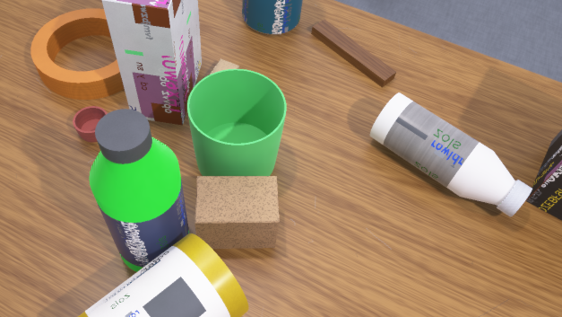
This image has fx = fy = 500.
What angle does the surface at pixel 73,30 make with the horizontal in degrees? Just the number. 90
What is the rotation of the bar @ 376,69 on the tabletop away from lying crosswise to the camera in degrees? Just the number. 46
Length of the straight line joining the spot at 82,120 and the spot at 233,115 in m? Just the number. 0.139
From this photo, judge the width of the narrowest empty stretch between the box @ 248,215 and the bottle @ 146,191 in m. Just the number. 0.007
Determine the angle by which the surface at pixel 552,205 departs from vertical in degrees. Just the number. 0
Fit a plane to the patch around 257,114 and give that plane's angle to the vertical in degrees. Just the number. 3
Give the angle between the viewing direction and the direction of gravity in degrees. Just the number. 34
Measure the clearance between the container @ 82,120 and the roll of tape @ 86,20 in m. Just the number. 0.023
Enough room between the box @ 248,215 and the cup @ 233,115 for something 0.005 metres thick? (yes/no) yes
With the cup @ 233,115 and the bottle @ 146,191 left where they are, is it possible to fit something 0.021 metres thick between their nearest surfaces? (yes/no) yes
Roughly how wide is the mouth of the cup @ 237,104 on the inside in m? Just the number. 0.075
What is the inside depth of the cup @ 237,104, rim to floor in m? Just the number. 0.067
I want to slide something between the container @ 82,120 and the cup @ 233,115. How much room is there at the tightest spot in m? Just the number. 0.082
